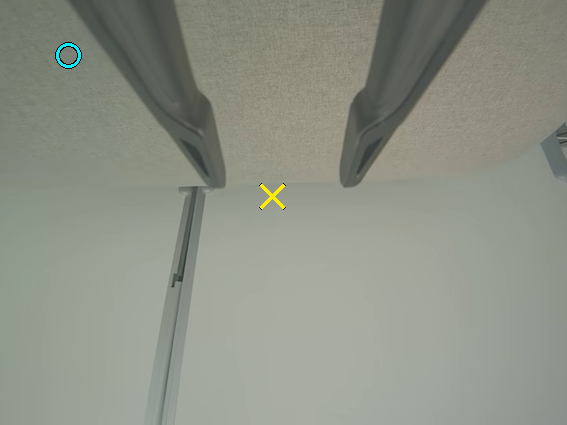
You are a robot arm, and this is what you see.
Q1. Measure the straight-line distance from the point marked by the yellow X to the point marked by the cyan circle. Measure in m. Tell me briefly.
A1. About 0.598 m.

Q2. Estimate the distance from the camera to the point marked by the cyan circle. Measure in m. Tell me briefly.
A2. Estimated at 0.249 m.

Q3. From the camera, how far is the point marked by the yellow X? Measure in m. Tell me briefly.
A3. About 0.814 m.

